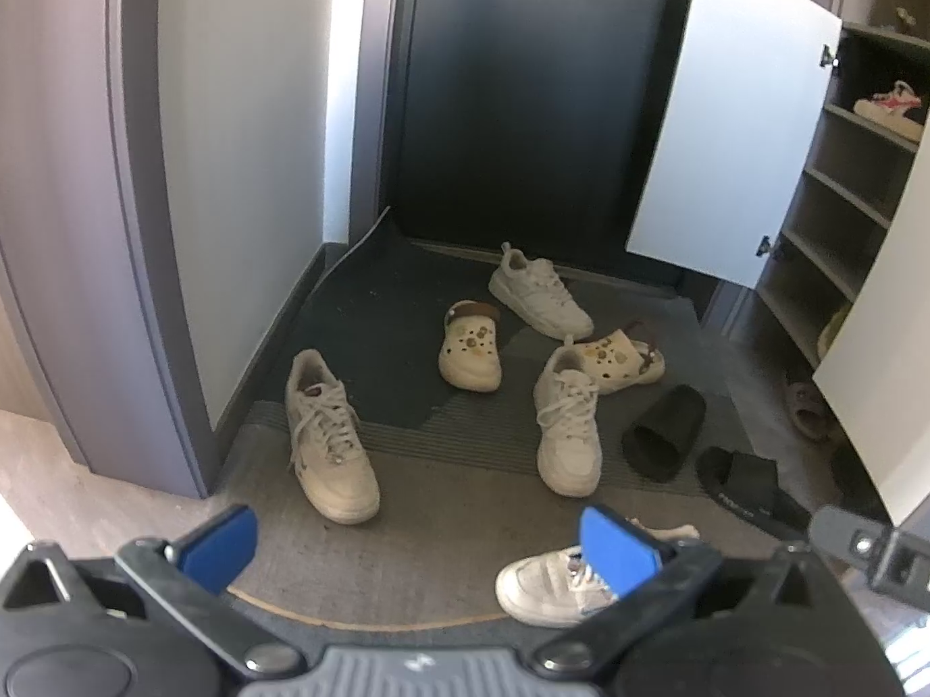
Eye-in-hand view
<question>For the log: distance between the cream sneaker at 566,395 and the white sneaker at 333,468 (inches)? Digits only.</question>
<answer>15.1</answer>
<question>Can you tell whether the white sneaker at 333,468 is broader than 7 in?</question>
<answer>No</answer>
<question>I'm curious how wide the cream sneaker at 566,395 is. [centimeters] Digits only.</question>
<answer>9.3</answer>
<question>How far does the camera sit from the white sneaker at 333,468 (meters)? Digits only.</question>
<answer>0.682</answer>
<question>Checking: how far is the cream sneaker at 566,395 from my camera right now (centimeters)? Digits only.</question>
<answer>78.8</answer>
